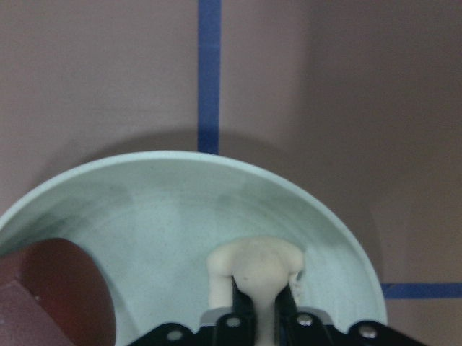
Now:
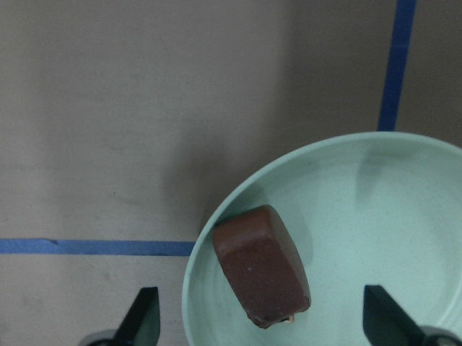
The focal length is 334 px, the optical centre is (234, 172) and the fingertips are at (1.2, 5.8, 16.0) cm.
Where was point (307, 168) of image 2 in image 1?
[110, 192]
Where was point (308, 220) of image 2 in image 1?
[127, 253]
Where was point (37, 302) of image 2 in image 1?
out of view
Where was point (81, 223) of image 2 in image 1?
out of view
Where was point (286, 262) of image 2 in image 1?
[44, 313]
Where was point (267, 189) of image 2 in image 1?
[64, 218]
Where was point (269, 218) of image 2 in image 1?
[30, 258]
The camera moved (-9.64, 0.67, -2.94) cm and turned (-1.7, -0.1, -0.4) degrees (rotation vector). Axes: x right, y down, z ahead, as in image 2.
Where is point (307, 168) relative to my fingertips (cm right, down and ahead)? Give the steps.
In image 1: (110, 192)
Lens distortion: small
Corrected for the turn = (110, 192) rotated by (1.7, 0.1, 0.4) degrees = (111, 181)
Disparity in x = 111 - 307 = -196 px
Pixels from centre = 111 - 234 = -123 px
Depth = (focal length × move right - pixels from centre × move ahead) / disparity = (334 × (-9.64) - (-123) × (-2.94)) / (-196) = (-3219.76 - 361.62) / (-196) = -3581.38 / (-196) = 18.3 cm
Right of the camera = (x - centre x) × depth / focal length = (307 - 234) × 18.3 / 334 = 4.0 cm
Down from the camera = (y - centre y) × depth / focal length = (168 - 172) × 18.3 / 334 = -0.2 cm
From the fingertips = (right, down, depth) - fingertips = (4.0, -0.2, 18.3) - (1.2, 5.8, 16.0) = (2.8, -6.0, 2.3) cm
Between the fingers? no
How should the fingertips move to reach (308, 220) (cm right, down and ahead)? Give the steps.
In image 1: (127, 253)
Lens distortion: small
Corrected for the turn = (127, 253) rotated by (1.7, 0.1, 0.4) degrees = (128, 242)
Disparity in x = 128 - 308 = -180 px
Pixels from centre = 128 - 234 = -106 px
Depth = (focal length × move right - pixels from centre × move ahead) / disparity = (334 × (-9.64) - (-106) × (-2.94)) / (-180) = (-3219.76 - 311.64) / (-180) = -3531.4 / (-180) = 19.6 cm
Right of the camera = (x - centre x) × depth / focal length = (308 - 234) × 19.6 / 334 = 4.3 cm
Down from the camera = (y - centre y) × depth / focal length = (220 - 172) × 19.6 / 334 = 2.8 cm
From the fingertips = (right, down, depth) - fingertips = (4.3, 2.8, 19.6) - (1.2, 5.8, 16.0) = (3.1, -3.0, 3.6) cm
Between the fingers? no
